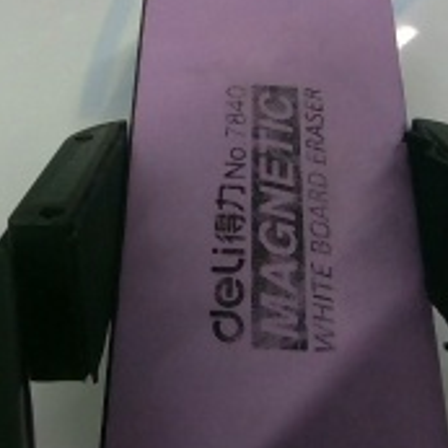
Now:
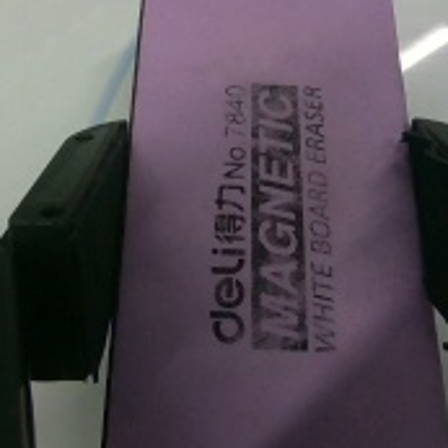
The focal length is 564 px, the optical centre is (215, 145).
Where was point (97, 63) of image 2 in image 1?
out of view
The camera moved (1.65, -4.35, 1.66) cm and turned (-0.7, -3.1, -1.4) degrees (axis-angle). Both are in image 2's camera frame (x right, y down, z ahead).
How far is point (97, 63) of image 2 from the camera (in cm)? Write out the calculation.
Same point in image 1: out of view, so can't triangulate
Depth by eye ≈ 15.3 cm
